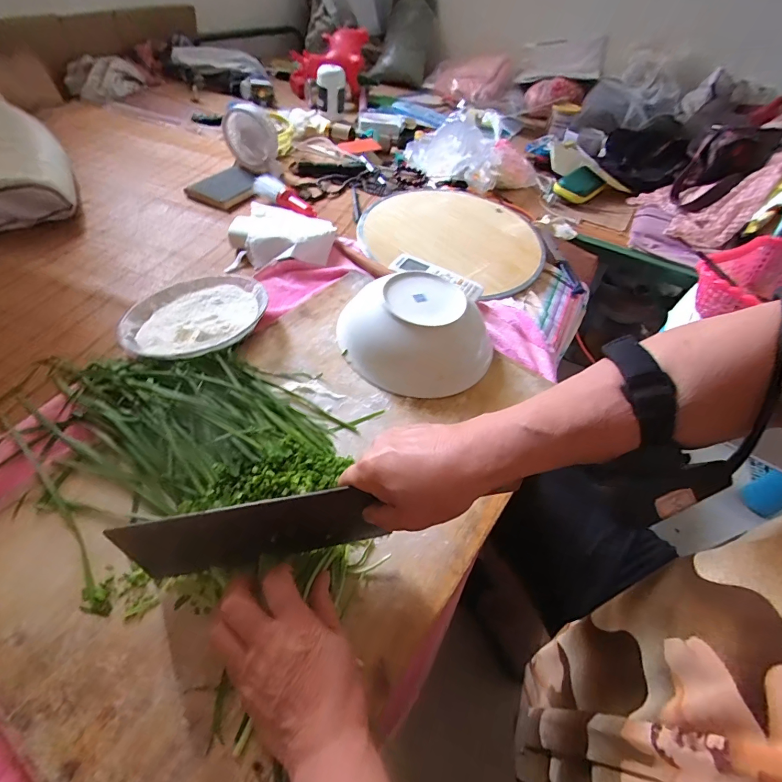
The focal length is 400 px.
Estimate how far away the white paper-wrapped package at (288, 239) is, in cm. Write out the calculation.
Edges: (227, 235), (336, 235)
Real size ≈ 18.4 cm
Size in the image = 336 - 227 = 109 px
Distance from the camera = focal length · real size / size in the image = 400 · 18.4 / 109 = 67.5 cm
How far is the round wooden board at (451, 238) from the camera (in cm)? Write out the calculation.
Edges: (364, 212), (541, 271)
Real size ≈ 35.3 cm
Size in the image = √((541 - 364)² + (271 - 212)²) = 187 px
Distance from the camera = focal length · real size / size in the image = 400 · 35.3 / 187 = 75.5 cm
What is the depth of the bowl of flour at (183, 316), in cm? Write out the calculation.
Edges: (117, 336), (268, 301)
Real size ≈ 20.4 cm
Size in the image = √((268 - 117)² + (336 - 301)²) = 155 px
Distance from the camera = focal length · real size / size in the image = 400 · 20.4 / 155 = 52.6 cm
